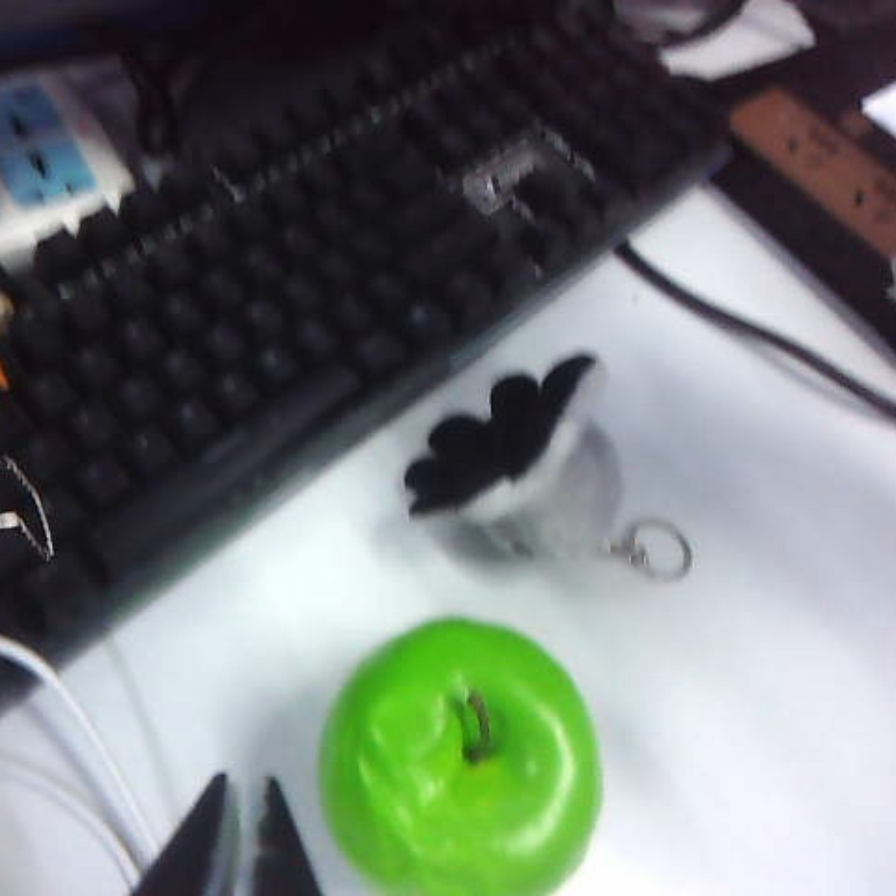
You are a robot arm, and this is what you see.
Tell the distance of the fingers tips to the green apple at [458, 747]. About 14.3 centimeters.
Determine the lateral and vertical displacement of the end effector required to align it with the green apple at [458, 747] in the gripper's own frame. Right by 4.3 centimeters / down by 9.8 centimeters.
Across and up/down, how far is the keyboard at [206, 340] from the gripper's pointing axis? Left by 3.8 centimeters / down by 3.7 centimeters.
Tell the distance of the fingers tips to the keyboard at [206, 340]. About 23.5 centimeters.
